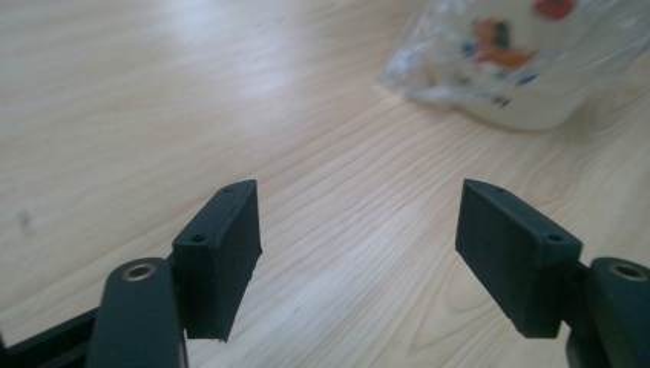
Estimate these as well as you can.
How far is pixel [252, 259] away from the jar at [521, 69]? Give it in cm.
22.8 cm
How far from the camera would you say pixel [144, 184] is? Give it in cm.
19.3 cm
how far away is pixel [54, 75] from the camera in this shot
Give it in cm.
24.0 cm
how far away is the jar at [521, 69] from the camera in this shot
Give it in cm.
22.8 cm
